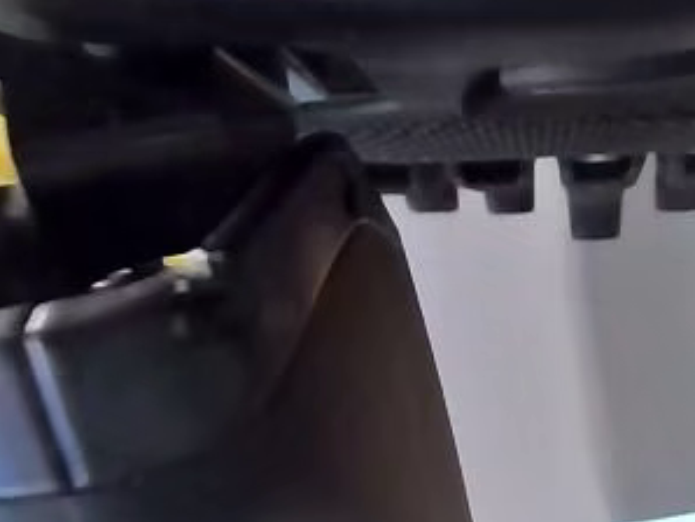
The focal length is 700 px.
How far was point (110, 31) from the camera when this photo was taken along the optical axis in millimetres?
65

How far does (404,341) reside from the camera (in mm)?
75

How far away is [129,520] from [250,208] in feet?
0.086

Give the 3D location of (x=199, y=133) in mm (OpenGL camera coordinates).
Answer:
(-13, 11, -65)

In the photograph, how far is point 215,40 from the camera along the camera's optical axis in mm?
64

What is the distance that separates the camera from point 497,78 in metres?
0.064

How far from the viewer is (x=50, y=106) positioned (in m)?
0.069

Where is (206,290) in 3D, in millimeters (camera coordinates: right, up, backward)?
(-10, -2, -55)

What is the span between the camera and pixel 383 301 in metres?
0.072

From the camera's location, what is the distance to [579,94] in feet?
0.215

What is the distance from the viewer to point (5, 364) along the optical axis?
5.6cm

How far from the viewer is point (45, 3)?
6.5cm

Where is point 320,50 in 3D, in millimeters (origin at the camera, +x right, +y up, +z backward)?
(-2, 18, -62)

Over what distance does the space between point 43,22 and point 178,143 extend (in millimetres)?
15

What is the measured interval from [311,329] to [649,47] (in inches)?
1.51

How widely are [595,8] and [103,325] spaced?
45mm
